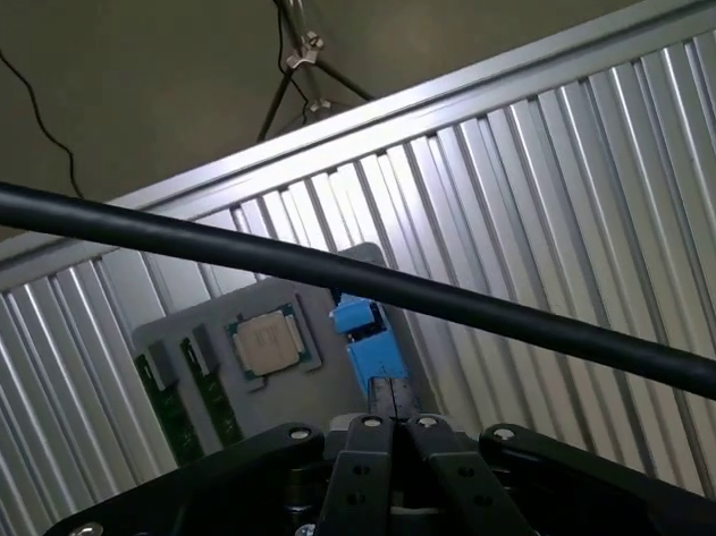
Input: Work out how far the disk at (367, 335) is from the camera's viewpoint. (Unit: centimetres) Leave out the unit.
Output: 18.9
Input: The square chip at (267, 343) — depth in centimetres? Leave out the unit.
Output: 33.1
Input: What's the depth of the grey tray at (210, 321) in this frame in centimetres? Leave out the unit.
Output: 34.4
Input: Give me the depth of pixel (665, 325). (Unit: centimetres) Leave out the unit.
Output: 35.0
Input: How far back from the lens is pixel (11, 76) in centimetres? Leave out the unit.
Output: 120.7
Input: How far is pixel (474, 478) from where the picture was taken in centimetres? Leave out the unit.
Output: 8.4
